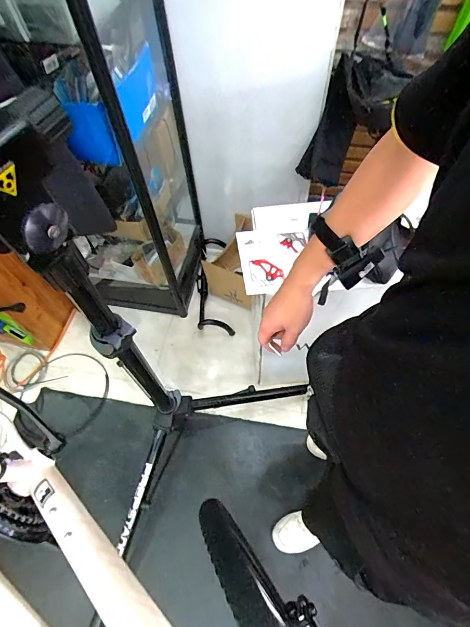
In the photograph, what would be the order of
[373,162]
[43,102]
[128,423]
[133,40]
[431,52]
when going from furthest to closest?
[128,423] > [431,52] > [133,40] > [43,102] > [373,162]

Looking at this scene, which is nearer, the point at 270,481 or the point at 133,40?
the point at 133,40

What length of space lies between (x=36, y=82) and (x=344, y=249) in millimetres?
768

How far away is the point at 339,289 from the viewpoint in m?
0.820

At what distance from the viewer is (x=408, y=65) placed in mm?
1041

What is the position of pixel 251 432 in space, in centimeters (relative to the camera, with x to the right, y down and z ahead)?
(6.1, 44.3, 132.5)

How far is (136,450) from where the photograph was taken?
4.421 feet

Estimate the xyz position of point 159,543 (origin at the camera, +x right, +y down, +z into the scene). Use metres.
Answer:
(-0.260, 0.790, 1.224)

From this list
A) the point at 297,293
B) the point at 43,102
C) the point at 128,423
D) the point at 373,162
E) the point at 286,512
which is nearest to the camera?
the point at 373,162

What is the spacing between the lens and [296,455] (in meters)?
1.291

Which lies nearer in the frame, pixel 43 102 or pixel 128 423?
pixel 43 102

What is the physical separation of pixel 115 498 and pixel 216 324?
71.3cm

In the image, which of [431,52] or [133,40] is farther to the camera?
[431,52]

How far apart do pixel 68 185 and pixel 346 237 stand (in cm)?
71.2

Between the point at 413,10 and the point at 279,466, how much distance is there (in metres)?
1.415

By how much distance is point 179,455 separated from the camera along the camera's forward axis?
1279 millimetres

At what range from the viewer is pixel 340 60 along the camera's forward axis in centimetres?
103.2

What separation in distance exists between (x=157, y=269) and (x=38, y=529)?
0.907 metres

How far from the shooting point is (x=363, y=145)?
4.092 ft

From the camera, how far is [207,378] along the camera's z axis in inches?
56.55

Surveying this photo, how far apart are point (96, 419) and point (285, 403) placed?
28.99 inches

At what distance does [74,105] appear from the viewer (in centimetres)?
76.5

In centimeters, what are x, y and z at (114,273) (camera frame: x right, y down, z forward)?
(-48.5, -16.2, 143.9)
